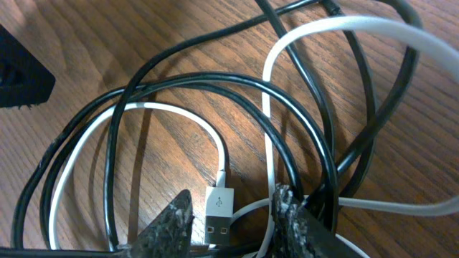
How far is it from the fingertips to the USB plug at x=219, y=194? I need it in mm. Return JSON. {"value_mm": 15}
